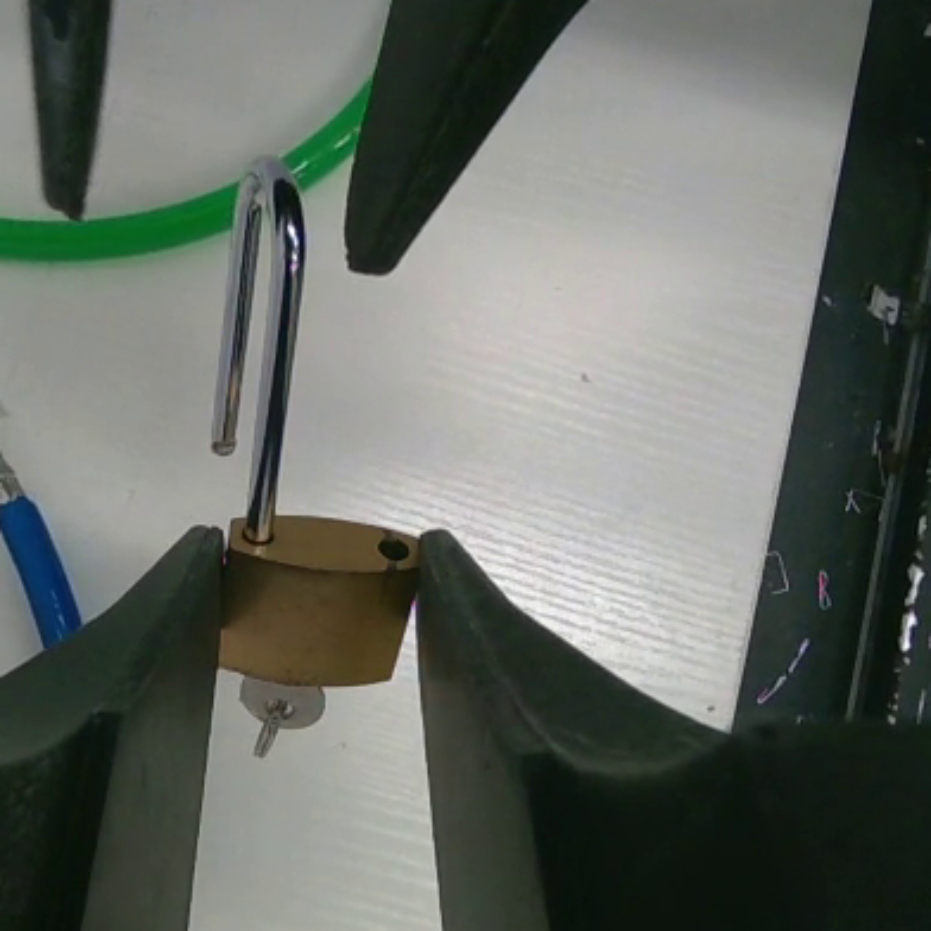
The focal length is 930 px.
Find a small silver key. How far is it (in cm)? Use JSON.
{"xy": [283, 706], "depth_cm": 15.1}
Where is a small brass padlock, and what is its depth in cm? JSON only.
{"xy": [317, 587], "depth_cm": 13.4}
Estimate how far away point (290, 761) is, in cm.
26.6
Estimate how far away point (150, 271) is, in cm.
29.1
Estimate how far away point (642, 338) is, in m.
0.29
